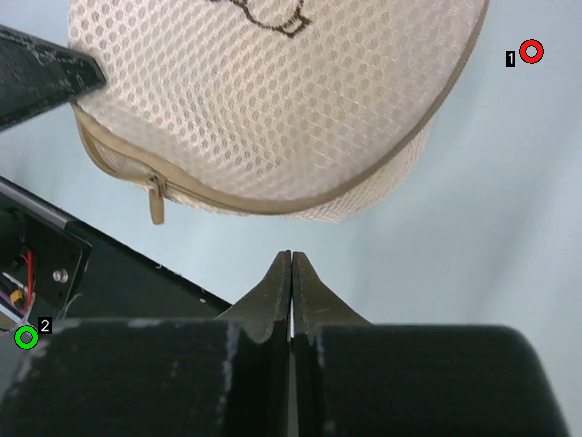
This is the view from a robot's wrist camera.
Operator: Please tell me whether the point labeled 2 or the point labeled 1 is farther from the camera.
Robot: the point labeled 2
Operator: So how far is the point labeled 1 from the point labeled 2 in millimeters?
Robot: 510 mm
